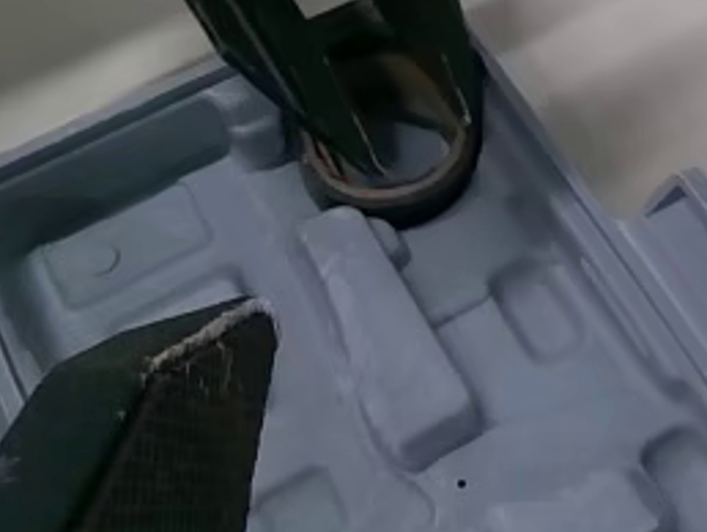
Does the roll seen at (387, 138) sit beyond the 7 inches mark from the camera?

yes

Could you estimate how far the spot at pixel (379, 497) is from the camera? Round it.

8 inches

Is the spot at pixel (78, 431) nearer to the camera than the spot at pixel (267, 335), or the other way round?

the spot at pixel (78, 431)

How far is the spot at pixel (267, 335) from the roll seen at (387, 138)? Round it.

6 inches

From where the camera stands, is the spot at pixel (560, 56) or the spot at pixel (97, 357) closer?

the spot at pixel (97, 357)

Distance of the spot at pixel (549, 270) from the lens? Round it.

9 inches

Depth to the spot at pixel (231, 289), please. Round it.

9 inches

